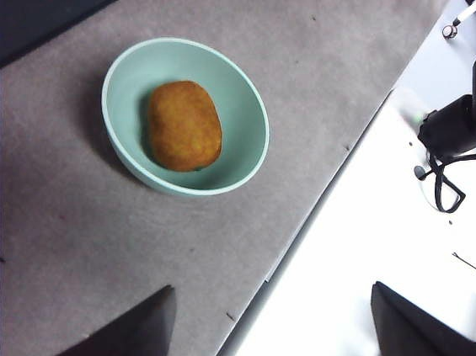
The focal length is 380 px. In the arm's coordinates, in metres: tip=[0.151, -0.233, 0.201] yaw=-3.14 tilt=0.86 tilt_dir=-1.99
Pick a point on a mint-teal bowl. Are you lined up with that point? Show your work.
Mint-teal bowl: at (155, 62)
Going straight down, the gripper lands at: (167, 335)
Offset right in the picture ~ -0.040 m
Offset up in the picture ~ 0.190 m
Picture right, in the arm's axes = (cos(yaw), sin(yaw)) = (cos(-3.14), sin(-3.14)) = (-1.000, -0.002)
Picture up, in the arm's axes = (-sin(yaw), cos(yaw)) = (0.002, -1.000)
Move = offset right * picture right + offset up * picture up = -0.040 * (-1.000, -0.002) + 0.190 * (0.002, -1.000) = (0.040, -0.190) m
Target = tip + move = (0.151, -0.233) + (0.040, -0.190) = (0.191, -0.423) m
Distance to move = sqrt(0.040**2 + (-0.190)**2) = 0.194 m
Lined up (within 0.02 m)? 0.194 >= 0.02, so no
